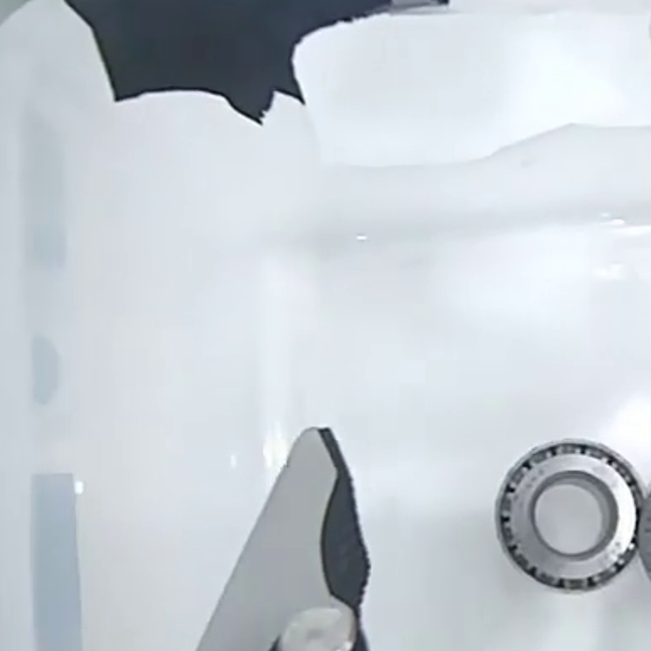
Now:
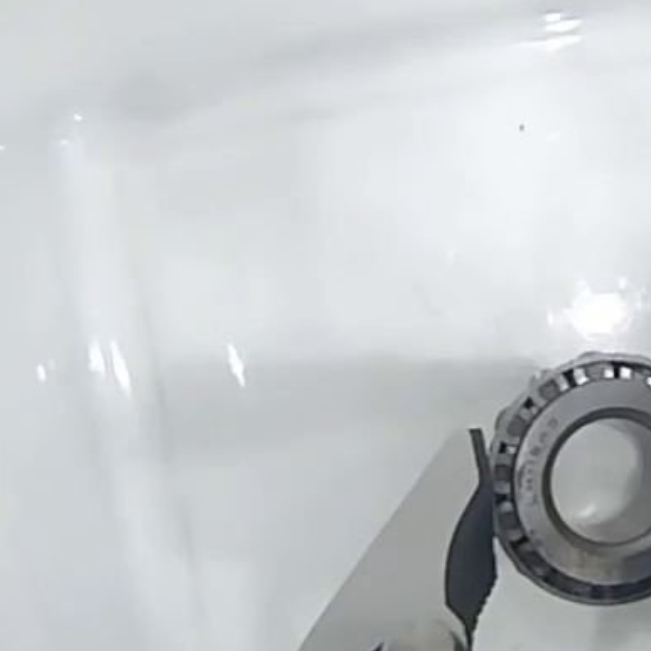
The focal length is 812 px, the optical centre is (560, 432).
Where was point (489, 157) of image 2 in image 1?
[525, 302]
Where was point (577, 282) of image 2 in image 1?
[571, 381]
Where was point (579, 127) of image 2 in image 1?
[581, 288]
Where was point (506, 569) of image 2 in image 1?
[508, 560]
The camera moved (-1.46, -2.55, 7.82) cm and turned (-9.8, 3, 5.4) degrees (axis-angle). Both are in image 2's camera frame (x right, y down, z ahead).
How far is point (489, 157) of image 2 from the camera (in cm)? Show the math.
Same point in image 1: (525, 302)
Lens distortion: small
Corrected for the turn = (525, 302) rotated by (9.8, -3, -5.4) degrees = (460, 160)
Parallax in x = 460 − 489 = -29 px
Pixels from centre = 460 − 560 = -100 px
Depth = (focal length × move right − pixels from centre × move ahead) ÷ parallax = (812 × (-1.46) − (-100) × 7.82) ÷ (-29) = (-1185.52 − (-782)) ÷ (-29) = -403.52 ÷ (-29) = 13.9 cm
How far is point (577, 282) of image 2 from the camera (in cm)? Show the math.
Same point in image 1: (571, 381)
Lens distortion: small
Corrected for the turn = (571, 381) rotated by (9.8, -3, -5.4) degrees = (517, 240)
Parallax in x = 517 − 577 = -60 px
Pixels from centre = 517 − 560 = -43 px
Depth = (focal length × move right − pixels from centre × move ahead) ÷ parallax = (812 × (-1.46) − (-43) × 7.82) ÷ (-60) = (-1185.52 − (-336.26)) ÷ (-60) = -849.26 ÷ (-60) = 14.2 cm
